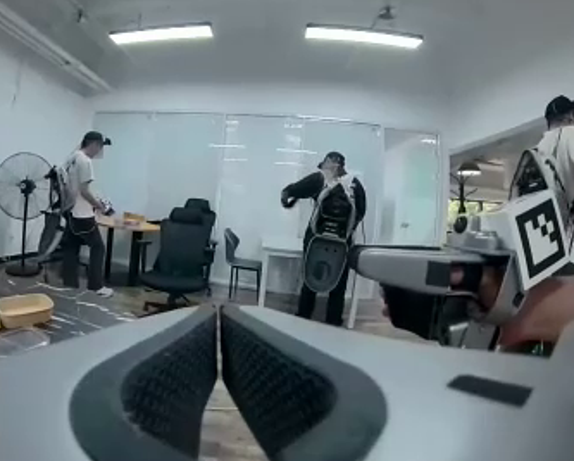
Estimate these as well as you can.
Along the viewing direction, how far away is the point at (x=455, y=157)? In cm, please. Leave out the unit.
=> 379.5
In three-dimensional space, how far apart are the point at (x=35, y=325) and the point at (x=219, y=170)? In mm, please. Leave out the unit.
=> 3004
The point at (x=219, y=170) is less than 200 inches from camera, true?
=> Yes.
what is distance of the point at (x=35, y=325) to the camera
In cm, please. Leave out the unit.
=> 51.0
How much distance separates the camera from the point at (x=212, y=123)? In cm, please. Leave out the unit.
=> 322.8
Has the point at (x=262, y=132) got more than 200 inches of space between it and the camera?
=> No.
